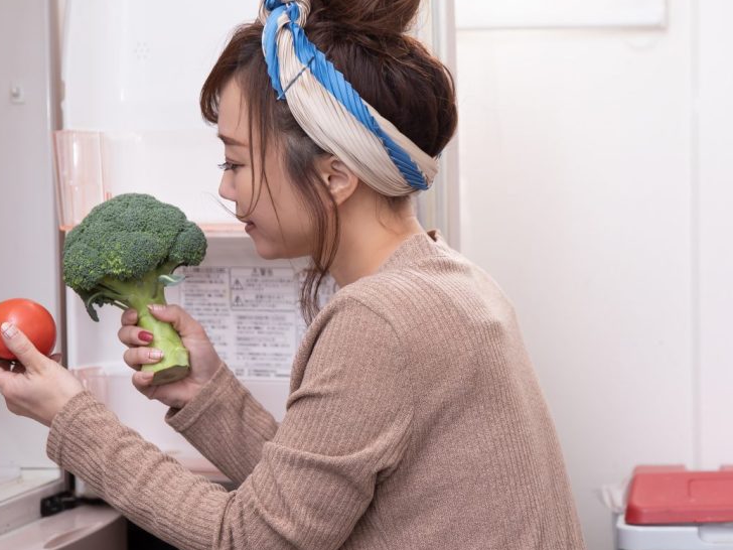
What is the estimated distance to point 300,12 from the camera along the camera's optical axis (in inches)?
45.1

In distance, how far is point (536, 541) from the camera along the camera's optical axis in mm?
1055

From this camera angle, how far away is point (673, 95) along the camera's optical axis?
185 cm

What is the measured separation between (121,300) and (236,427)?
0.18m

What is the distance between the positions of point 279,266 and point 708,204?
677mm

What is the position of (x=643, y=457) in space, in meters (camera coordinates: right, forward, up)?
(0.45, 1.89, -0.29)

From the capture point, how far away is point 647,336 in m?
1.87

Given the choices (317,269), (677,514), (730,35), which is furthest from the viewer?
(730,35)

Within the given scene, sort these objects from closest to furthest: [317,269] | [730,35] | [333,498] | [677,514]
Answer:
1. [333,498]
2. [317,269]
3. [677,514]
4. [730,35]

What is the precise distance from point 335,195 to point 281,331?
579mm

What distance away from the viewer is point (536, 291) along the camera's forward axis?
191 cm

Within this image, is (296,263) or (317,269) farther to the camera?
(296,263)

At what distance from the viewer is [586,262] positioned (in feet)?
6.20

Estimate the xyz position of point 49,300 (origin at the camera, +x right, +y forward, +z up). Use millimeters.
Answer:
(-439, 1694, -36)

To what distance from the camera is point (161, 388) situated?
4.31 ft

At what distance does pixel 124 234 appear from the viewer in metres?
1.27

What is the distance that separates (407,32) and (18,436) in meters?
0.86

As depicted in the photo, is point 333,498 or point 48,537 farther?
point 48,537

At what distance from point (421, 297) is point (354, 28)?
0.28m

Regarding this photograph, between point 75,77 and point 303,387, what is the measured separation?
79 centimetres

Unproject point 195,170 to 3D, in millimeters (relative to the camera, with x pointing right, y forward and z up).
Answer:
(-234, 1674, 143)

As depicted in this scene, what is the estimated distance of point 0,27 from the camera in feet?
5.61

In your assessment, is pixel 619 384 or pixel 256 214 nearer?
pixel 256 214
